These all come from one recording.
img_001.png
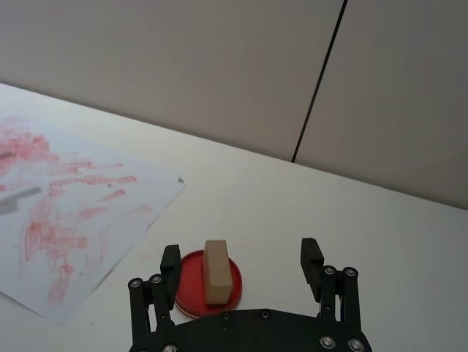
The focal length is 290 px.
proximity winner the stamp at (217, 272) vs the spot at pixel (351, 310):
spot at pixel (351, 310)
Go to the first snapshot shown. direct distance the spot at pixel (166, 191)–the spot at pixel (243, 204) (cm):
10.0
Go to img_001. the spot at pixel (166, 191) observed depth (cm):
36.2
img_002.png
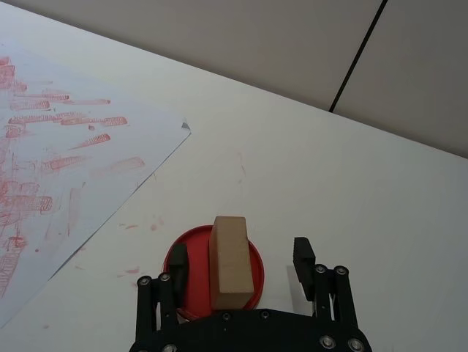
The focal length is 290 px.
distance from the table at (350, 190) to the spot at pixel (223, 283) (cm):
18.0
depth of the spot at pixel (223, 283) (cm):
14.8
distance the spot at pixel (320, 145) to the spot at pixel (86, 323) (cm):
25.9
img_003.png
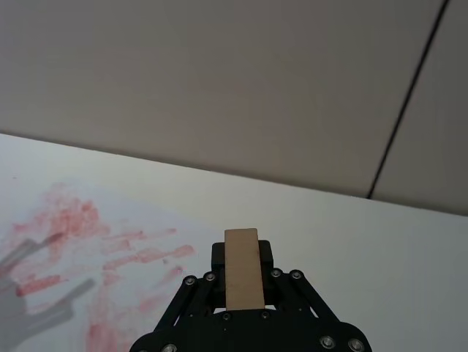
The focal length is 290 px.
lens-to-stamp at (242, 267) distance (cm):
14.3
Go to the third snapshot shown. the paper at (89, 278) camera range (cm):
30.2
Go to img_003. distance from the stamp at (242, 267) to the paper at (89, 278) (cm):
23.4
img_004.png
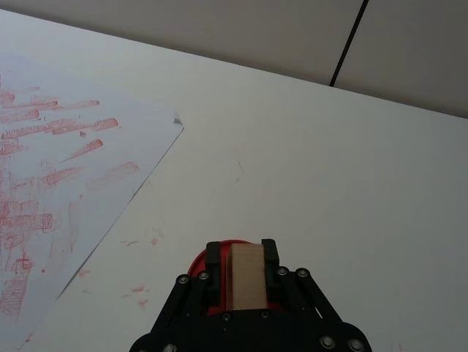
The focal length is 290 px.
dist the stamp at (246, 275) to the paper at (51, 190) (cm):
17.6
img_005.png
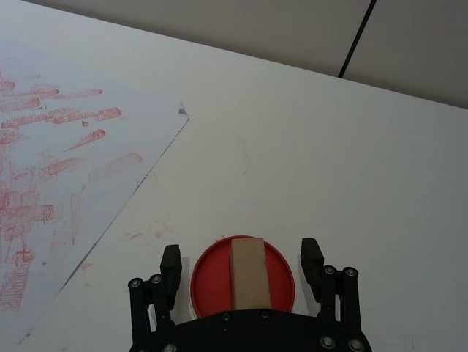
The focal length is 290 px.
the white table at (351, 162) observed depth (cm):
25.8
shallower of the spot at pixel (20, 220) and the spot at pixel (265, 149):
spot at pixel (20, 220)
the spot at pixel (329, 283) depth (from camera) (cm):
14.7
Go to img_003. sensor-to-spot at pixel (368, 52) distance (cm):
29.7
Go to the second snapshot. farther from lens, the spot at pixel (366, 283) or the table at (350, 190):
table at (350, 190)
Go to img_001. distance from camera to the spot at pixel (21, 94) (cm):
47.7
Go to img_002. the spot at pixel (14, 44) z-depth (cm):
32.5
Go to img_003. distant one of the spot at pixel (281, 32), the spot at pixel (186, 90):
spot at pixel (186, 90)
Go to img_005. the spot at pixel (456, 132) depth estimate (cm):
29.1
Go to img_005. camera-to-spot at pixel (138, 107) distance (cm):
26.9
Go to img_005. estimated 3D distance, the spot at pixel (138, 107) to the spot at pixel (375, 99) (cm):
24.3
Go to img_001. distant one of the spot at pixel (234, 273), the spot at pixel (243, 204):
spot at pixel (243, 204)
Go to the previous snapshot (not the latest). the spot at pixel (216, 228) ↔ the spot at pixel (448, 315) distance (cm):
17.5
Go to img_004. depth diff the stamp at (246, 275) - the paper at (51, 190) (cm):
-8.3
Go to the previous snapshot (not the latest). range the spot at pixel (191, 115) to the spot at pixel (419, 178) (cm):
22.6
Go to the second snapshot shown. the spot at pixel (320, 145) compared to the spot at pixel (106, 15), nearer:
spot at pixel (320, 145)
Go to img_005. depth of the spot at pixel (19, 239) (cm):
19.3
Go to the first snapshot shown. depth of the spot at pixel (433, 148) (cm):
42.5
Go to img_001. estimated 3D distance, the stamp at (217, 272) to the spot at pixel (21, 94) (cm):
47.1
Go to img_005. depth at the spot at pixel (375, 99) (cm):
30.5
